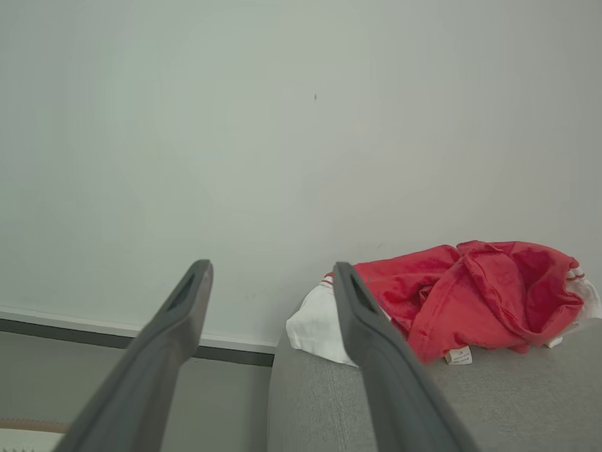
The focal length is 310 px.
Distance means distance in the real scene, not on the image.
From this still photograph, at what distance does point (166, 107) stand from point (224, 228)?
0.235 meters

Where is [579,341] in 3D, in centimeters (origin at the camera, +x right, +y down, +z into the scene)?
(35.7, 14.7, 39.0)

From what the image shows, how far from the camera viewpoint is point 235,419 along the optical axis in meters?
0.579

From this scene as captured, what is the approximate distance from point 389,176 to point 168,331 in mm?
555

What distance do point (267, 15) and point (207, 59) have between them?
113 millimetres

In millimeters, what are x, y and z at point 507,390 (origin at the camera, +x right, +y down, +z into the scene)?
(203, 161, 295)

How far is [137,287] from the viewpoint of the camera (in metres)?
0.630

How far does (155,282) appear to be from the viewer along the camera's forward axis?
2.062 ft

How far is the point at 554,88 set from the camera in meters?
0.540

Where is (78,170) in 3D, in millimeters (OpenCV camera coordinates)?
(-410, -104, 531)

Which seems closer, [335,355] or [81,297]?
[335,355]

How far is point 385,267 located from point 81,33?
22.95 inches

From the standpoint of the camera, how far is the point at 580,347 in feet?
1.236

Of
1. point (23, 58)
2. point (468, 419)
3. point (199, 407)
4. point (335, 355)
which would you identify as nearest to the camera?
point (468, 419)

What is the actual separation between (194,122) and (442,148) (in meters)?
0.436

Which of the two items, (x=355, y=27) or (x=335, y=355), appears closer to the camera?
(x=335, y=355)

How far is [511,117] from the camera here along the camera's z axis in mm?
554

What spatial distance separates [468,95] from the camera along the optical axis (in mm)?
537

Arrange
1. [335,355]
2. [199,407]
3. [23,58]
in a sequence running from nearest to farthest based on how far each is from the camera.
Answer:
[335,355], [23,58], [199,407]

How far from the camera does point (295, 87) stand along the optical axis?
0.514 m

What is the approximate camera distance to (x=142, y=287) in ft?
2.070

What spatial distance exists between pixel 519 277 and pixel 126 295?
0.705m

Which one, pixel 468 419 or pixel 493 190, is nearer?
pixel 468 419
